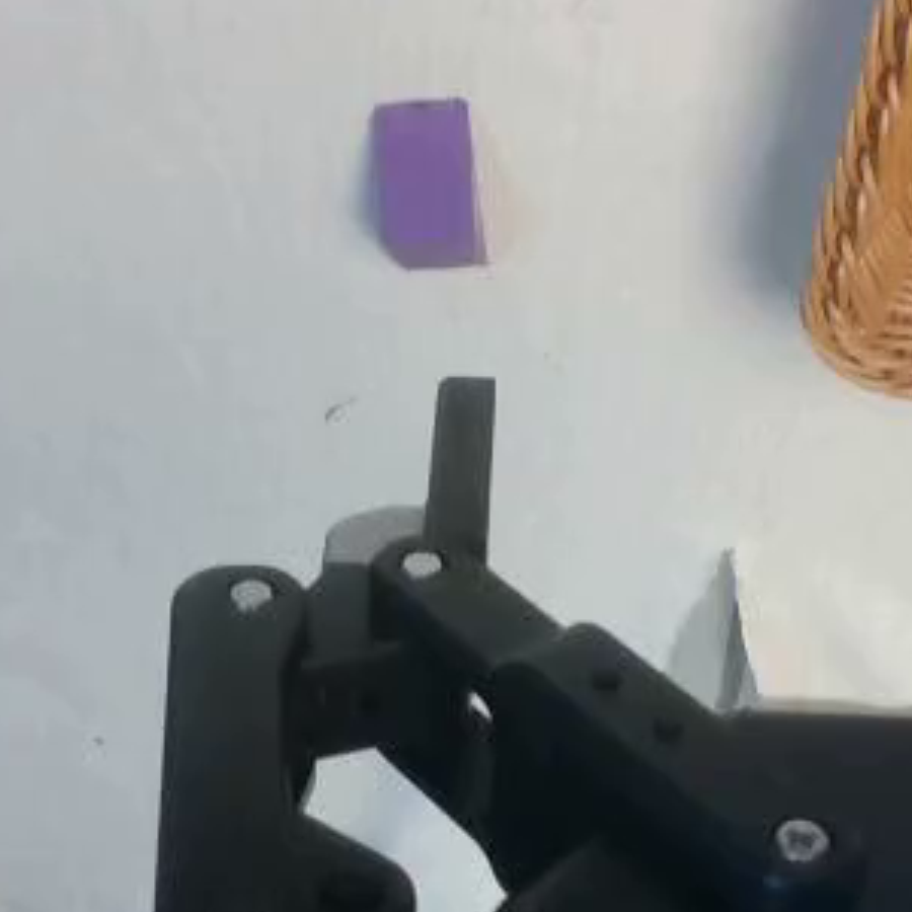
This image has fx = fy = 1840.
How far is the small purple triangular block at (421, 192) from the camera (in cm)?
55.1
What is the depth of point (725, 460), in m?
0.663
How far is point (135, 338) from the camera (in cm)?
63.2
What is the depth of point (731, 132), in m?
0.569
